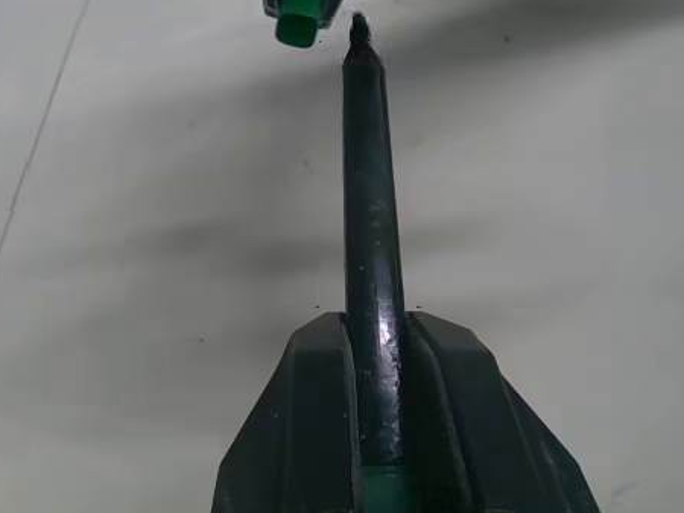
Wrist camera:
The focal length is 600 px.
Relative to the camera, the marker near x=373, y=267 sits at a depth of 9.8 centimeters.
The spot at pixel x=9, y=166 is at a depth of 30.1 centimeters.
The estimated distance from the spot at pixel x=34, y=90 to the marker near x=373, y=267 is 31.1 centimeters.
Of the spot at pixel x=506, y=445 and the spot at pixel x=34, y=90, the camera is farther from the spot at pixel x=34, y=90.
The spot at pixel x=6, y=188 and the spot at pixel x=75, y=155 are 3.8 centimeters apart.
The distance from the camera to the spot at pixel x=365, y=125 is 11.3 centimeters.
The spot at pixel x=6, y=188 lies at roughly 29.0 centimeters from the camera.
From the lens, the spot at pixel x=467, y=386 is about 7.2 centimeters away.
